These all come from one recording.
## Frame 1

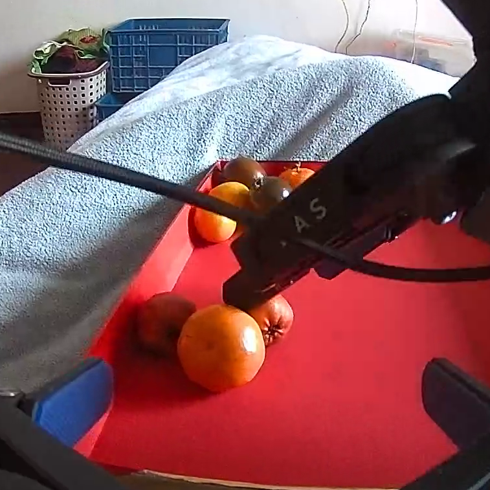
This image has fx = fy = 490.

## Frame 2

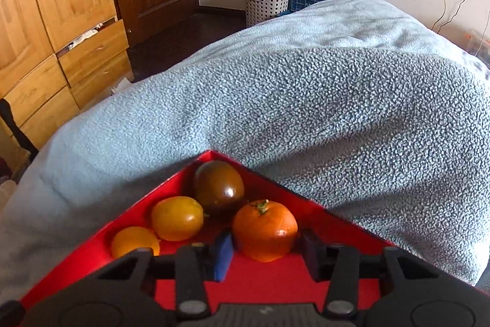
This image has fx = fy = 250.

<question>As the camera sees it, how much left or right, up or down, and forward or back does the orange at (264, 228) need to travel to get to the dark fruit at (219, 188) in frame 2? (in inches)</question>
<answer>left: 1.2, up: 0.7 and forward: 1.6</answer>
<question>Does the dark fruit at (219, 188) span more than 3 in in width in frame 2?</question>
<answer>No.</answer>
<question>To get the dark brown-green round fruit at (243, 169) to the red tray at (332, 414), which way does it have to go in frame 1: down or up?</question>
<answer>down</answer>
